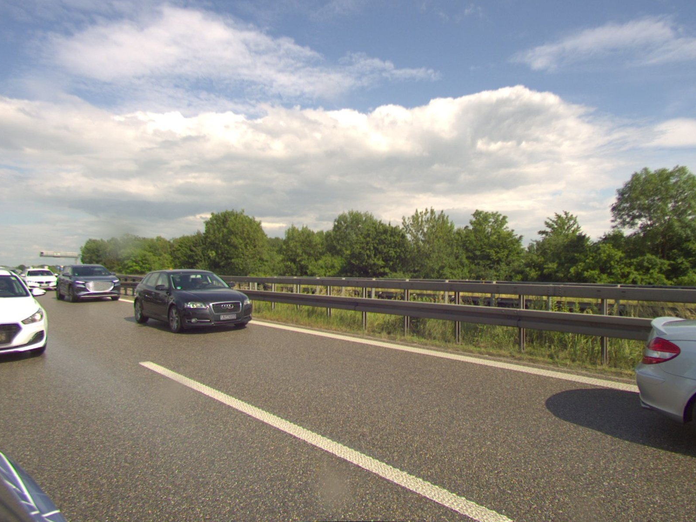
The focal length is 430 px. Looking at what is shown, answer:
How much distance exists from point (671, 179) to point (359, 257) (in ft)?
84.7

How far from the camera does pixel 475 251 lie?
41.0 m

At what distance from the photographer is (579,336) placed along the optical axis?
7.52 metres

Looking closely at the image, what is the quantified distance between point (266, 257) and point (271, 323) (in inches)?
2489

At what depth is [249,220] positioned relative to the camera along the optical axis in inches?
2705

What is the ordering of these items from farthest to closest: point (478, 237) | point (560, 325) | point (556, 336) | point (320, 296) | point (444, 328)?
1. point (478, 237)
2. point (320, 296)
3. point (444, 328)
4. point (556, 336)
5. point (560, 325)

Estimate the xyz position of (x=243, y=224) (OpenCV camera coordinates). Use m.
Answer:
(-16.07, -5.52, 67.55)

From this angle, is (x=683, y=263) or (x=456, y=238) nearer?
(x=683, y=263)

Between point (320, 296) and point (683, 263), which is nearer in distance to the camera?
point (320, 296)

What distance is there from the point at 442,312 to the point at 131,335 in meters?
6.59

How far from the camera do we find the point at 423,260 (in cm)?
4356

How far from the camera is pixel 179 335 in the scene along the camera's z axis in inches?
379

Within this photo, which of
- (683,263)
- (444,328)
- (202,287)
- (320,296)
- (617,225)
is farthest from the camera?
(617,225)

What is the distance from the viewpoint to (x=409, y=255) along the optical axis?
45.4 metres

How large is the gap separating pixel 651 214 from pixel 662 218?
3.19ft

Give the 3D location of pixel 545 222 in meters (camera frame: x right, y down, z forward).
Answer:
(20.60, -3.96, 44.67)

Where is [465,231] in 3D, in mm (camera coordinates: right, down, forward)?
(13726, -3357, 50222)

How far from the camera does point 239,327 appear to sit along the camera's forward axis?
35.1 ft

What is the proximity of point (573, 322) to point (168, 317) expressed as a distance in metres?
8.27

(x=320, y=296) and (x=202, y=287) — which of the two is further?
(x=320, y=296)

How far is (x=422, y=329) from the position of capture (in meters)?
9.67

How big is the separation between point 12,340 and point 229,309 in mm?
4022

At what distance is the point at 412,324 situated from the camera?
985 centimetres
